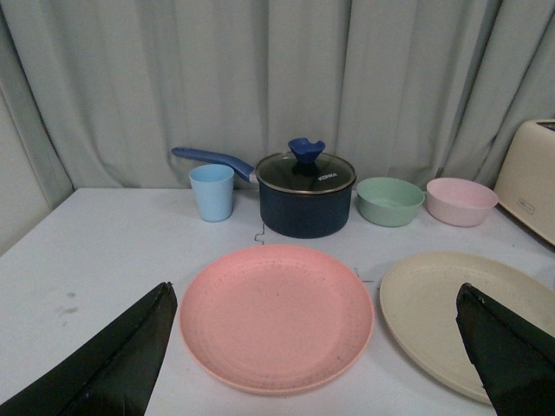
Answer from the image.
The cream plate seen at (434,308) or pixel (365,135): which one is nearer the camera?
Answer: cream plate seen at (434,308)
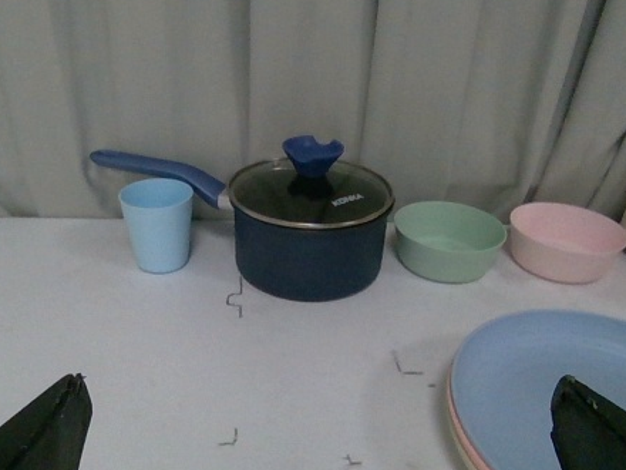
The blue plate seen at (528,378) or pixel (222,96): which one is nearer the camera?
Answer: blue plate seen at (528,378)
